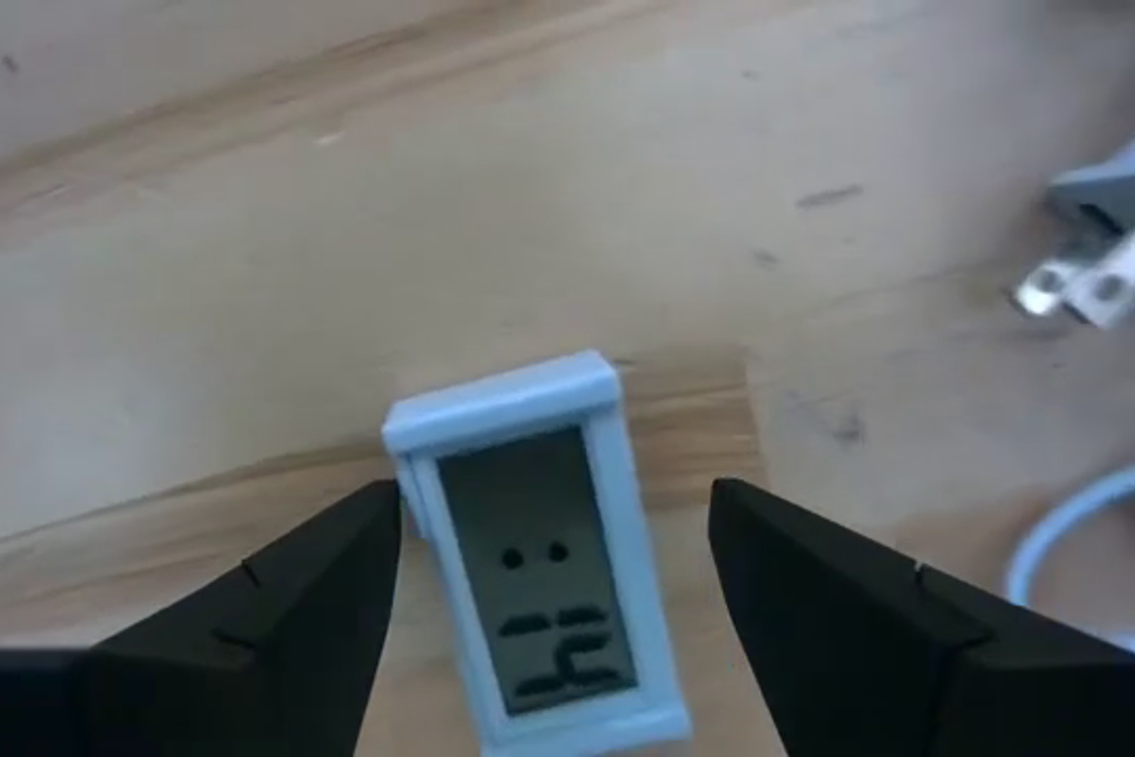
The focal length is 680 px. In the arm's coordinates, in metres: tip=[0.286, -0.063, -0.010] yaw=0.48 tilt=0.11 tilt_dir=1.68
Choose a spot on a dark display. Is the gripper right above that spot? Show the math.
Dark display: pixel (534, 558)
Going straight down, the gripper lands at: (561, 503)
Error right in the image ≈ -0.005 m
Error up in the image ≈ -0.007 m
Image right, in the arm's axes = (cos(yaw), sin(yaw)) = (cos(0.48), sin(0.48)) = (0.887, 0.462)
Image up, in the arm's axes = (-sin(yaw), cos(yaw)) = (-0.462, 0.887)
Move = error right × image right + error up × image up = -0.005 × (0.887, 0.462) + (-0.007) × (-0.462, 0.887) = (-0.001, -0.009) m
Target = tip + move = (0.286, -0.063) + (-0.001, -0.009) = (0.285, -0.072) m
Length of the move = √((-0.001)² + (-0.009)²) = 0.009 m
Lined up (within 0.02 m)? 0.009 < 0.02, so yes
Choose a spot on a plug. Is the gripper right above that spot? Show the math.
Plug: pixel (1081, 251)
Going straight down, the gripper lands at: (561, 503)
Error right in the image ≈ 0.077 m
Error up in the image ≈ 0.039 m
Image right, in the arm's axes = (cos(yaw), sin(yaw)) = (cos(0.48), sin(0.48)) = (0.887, 0.462)
Image up, in the arm's axes = (-sin(yaw), cos(yaw)) = (-0.462, 0.887)
Move = error right × image right + error up × image up = 0.077 × (0.887, 0.462) + 0.039 × (-0.462, 0.887) = (0.050, 0.070) m
Target = tip + move = (0.286, -0.063) + (0.050, 0.070) = (0.336, 0.007) m
Length of the move = √(0.050² + 0.070²) = 0.086 m
Lined up (within 0.02 m)? 0.086 ≥ 0.02, so no
